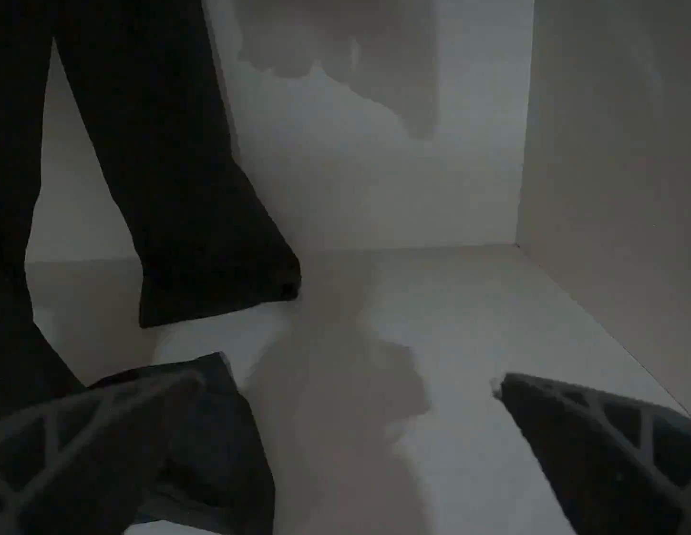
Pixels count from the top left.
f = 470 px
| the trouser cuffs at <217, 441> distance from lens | 35.0 cm |
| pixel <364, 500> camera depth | 30.3 cm |
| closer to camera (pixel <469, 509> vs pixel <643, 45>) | pixel <469, 509> |
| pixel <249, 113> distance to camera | 63.7 cm |
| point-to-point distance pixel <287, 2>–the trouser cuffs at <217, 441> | 53.3 cm |
